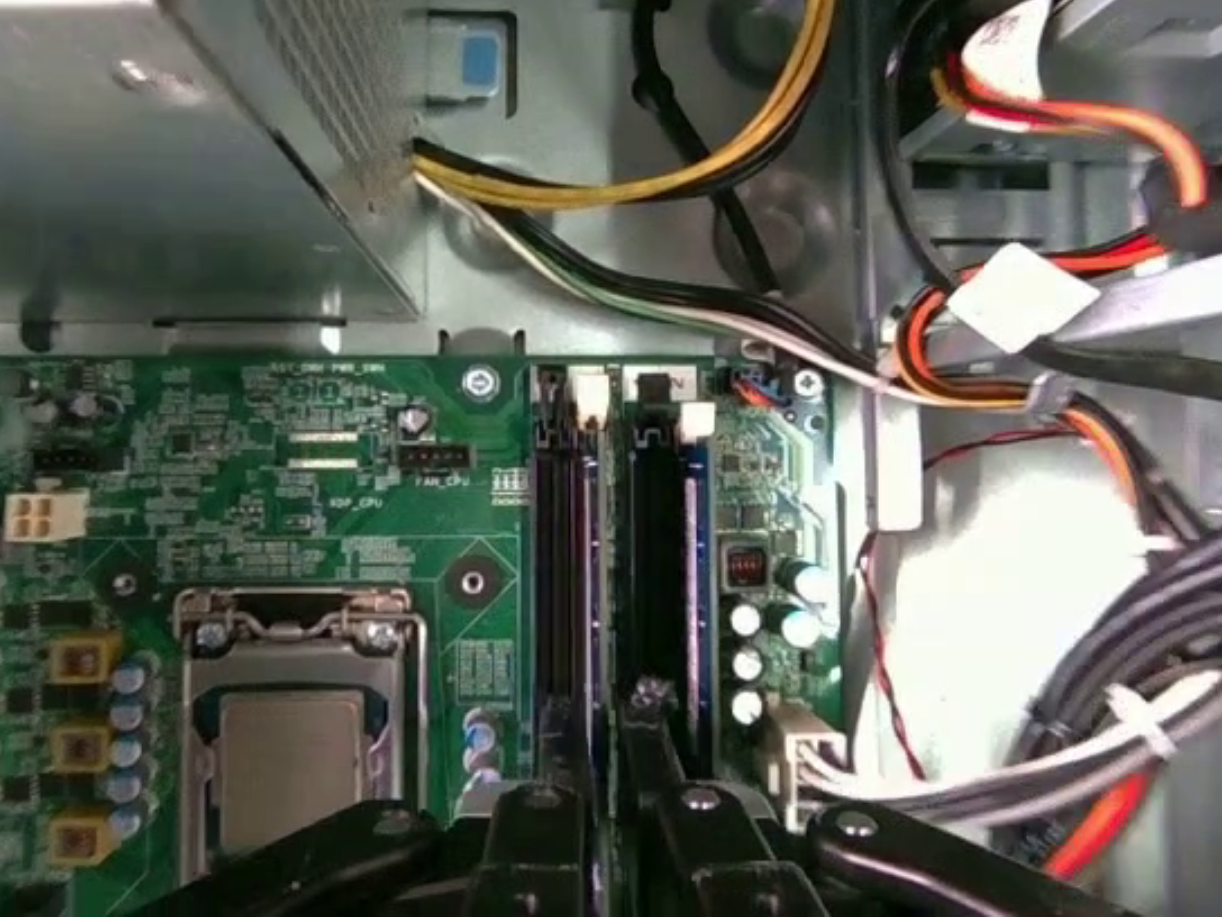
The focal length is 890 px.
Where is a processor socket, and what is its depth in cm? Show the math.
Pixel: (297, 740)
Edges: (182, 736), (425, 731)
Size in the image = √((425 - 182)² + (736 - 731)²) = 243 px
Actual size ≈ 5.1 cm
Distance from the camera = focal length × actual size / size in the image = 890 × 5.1 / 243 = 18.7 cm
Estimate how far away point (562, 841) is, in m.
0.090
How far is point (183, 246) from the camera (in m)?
0.127
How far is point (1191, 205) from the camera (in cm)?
12.7
